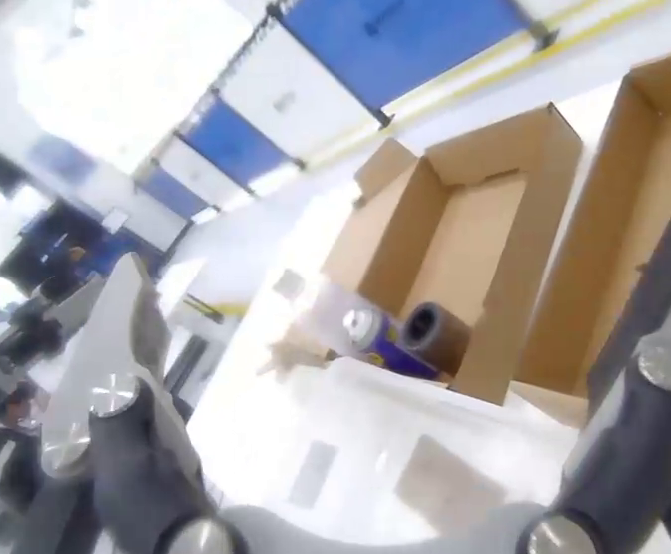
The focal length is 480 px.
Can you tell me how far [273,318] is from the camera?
0.942 metres

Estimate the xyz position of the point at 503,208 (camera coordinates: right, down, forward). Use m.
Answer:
(0.196, -0.079, 0.551)

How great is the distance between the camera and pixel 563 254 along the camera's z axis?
0.362 m

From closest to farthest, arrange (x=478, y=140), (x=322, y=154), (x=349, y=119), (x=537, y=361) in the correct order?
(x=537, y=361) → (x=478, y=140) → (x=349, y=119) → (x=322, y=154)

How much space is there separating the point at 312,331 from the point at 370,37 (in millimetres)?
3063

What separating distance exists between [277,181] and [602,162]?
4812 mm

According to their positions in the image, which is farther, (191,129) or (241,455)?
(191,129)

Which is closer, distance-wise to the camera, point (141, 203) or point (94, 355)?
point (94, 355)

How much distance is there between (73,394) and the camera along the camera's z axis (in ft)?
0.311

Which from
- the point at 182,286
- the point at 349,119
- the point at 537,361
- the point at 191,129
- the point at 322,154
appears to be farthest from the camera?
the point at 191,129

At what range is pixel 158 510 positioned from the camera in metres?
0.073

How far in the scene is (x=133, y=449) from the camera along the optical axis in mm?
81

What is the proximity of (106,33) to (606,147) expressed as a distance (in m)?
4.958

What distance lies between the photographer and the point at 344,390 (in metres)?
0.467

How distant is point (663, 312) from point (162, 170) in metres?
5.678

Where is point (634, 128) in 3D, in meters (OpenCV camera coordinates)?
(0.273, -0.135, 0.403)

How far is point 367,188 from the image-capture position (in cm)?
80.9

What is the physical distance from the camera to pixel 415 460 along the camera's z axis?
462 millimetres

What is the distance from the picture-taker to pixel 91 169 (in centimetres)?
508.3

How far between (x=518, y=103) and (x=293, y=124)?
8.307ft

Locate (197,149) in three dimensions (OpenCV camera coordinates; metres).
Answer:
(-1.494, -1.348, 5.228)

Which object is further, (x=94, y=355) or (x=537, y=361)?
(x=537, y=361)
